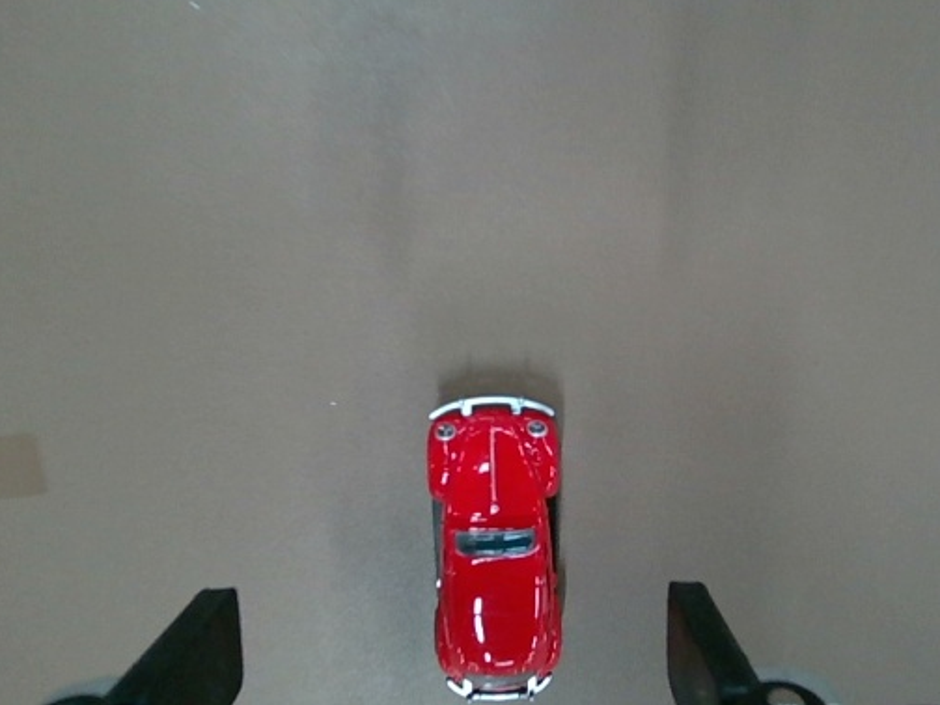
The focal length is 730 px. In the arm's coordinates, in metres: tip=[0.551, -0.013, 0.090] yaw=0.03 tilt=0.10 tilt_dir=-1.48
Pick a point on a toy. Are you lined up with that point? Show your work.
Toy: at (495, 551)
Spot straight below the gripper: (470, 471)
Offset right in the image: about 0.007 m
Offset up in the image: about -0.026 m
Image right, in the arm's axes = (cos(yaw), sin(yaw)) = (cos(0.03), sin(0.03)) = (1.000, 0.030)
Image up, in the arm's axes = (-sin(yaw), cos(yaw)) = (-0.030, 1.000)
Move = offset right * image right + offset up * image up = 0.007 * (1.000, 0.030) + (-0.026) * (-0.030, 1.000) = (0.008, -0.026) m
Goal = tip + move = (0.551, -0.013) + (0.008, -0.026) = (0.559, -0.039) m
Length of the move = sqrt(0.008^2 + (-0.026)^2) = 0.027 m
Lined up (within 0.02 m)? 0.027 >= 0.02, so no
